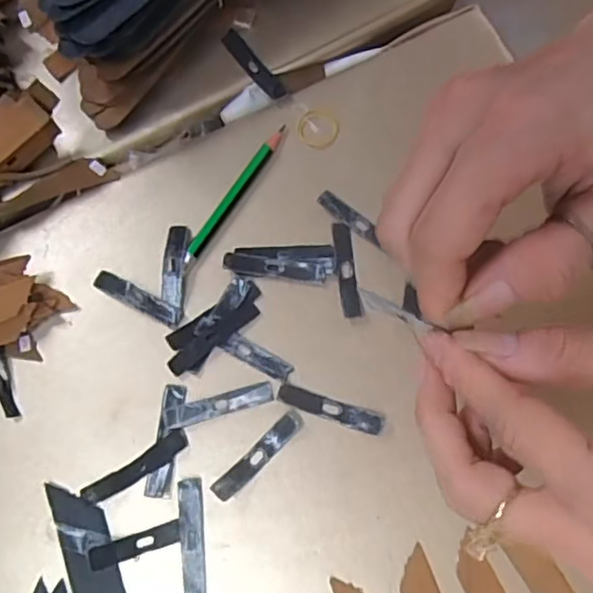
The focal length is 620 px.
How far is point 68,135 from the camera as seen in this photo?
0.347 m

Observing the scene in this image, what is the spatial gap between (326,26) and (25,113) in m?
0.177

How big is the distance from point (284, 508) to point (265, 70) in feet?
0.787

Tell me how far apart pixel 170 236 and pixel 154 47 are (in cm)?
10.0

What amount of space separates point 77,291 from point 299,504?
0.521 feet

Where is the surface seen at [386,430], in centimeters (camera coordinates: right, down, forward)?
(4.4, 6.6, 30.2)

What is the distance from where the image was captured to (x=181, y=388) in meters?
0.308

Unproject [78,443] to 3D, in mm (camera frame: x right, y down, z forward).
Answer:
(-107, 72, 303)

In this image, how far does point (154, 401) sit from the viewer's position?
307 millimetres

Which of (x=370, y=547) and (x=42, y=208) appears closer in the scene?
(x=370, y=547)

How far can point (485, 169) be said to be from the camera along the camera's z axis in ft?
0.574

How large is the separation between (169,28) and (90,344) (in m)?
0.170

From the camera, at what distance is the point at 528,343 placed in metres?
0.191

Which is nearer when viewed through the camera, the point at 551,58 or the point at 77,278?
the point at 551,58

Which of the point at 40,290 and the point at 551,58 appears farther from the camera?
the point at 40,290

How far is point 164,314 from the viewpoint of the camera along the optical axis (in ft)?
1.044

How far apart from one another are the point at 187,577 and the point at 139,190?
20.0 centimetres

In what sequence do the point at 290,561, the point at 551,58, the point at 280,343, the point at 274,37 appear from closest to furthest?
the point at 551,58 → the point at 290,561 → the point at 280,343 → the point at 274,37

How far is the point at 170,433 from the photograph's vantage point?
300 millimetres

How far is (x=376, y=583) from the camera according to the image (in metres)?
0.282

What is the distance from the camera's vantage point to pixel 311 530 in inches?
11.38

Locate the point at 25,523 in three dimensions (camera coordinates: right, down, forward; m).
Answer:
(-0.129, 0.108, 0.293)

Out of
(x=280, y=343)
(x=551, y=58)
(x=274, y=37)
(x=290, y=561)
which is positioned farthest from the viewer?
(x=274, y=37)
